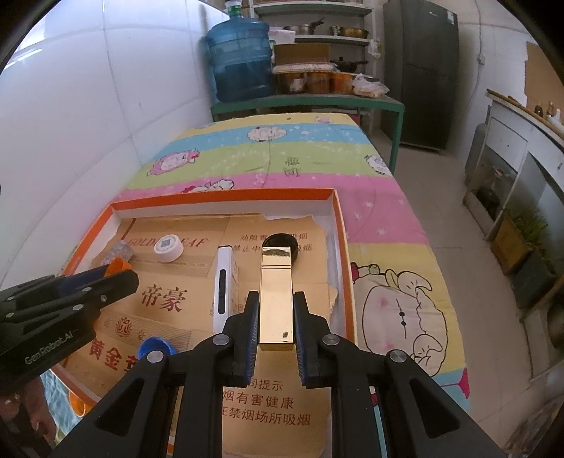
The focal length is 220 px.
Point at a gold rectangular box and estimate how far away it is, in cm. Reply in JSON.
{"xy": [277, 305], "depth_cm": 11.1}
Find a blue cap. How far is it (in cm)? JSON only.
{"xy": [151, 344], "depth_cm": 12.8}
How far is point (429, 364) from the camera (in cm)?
11.0
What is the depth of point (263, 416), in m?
0.104
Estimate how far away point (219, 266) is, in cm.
15.4
